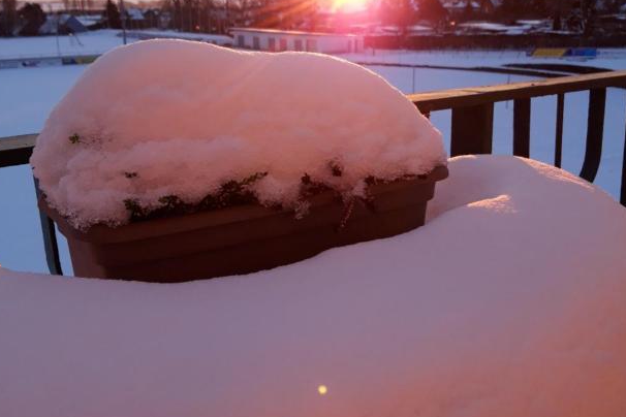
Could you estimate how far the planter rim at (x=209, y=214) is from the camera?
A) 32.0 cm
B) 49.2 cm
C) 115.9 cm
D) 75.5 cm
D) 75.5 cm

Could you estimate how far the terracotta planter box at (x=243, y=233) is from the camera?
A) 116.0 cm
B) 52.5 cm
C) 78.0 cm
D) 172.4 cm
C) 78.0 cm

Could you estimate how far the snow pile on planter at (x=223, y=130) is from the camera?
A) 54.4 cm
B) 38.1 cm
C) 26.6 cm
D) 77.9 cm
D) 77.9 cm

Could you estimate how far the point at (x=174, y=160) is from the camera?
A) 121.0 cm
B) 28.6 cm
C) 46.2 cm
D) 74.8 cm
D) 74.8 cm

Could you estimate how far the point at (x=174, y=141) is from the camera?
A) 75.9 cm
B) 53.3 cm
A) 75.9 cm

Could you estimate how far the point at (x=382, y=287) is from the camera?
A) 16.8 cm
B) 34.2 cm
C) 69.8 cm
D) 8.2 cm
C) 69.8 cm

